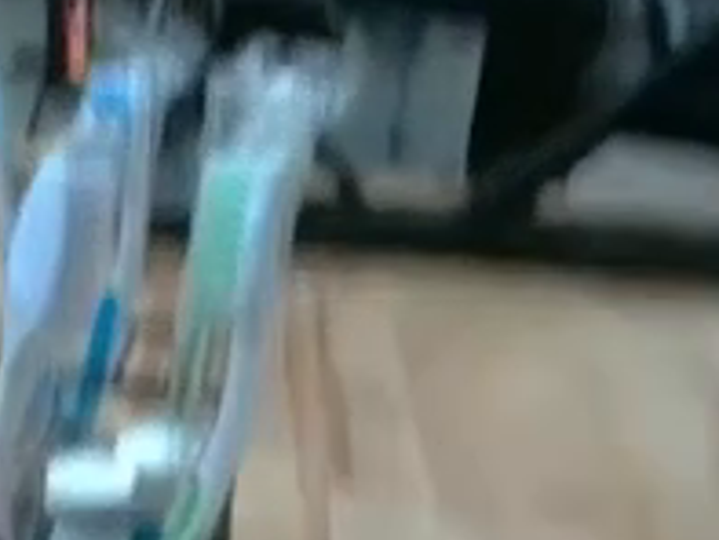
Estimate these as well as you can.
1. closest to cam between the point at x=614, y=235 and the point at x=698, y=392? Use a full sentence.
Of the two, the point at x=614, y=235 and the point at x=698, y=392, the one nearest the camera is the point at x=698, y=392.
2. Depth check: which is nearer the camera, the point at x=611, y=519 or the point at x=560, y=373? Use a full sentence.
Between the point at x=611, y=519 and the point at x=560, y=373, the one that comes first in depth is the point at x=611, y=519.
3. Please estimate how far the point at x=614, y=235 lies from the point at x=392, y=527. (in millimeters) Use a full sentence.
The straight-line distance between the point at x=614, y=235 and the point at x=392, y=527 is 367 mm.
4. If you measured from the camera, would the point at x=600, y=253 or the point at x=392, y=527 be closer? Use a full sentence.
Comparing the point at x=600, y=253 and the point at x=392, y=527, the smaller distance from the camera belongs to the point at x=392, y=527.
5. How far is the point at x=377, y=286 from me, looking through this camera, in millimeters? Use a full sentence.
From the look of it, the point at x=377, y=286 is 707 mm from the camera.
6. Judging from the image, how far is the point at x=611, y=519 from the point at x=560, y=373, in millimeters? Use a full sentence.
distance from the point at x=611, y=519 to the point at x=560, y=373 is roughly 136 mm
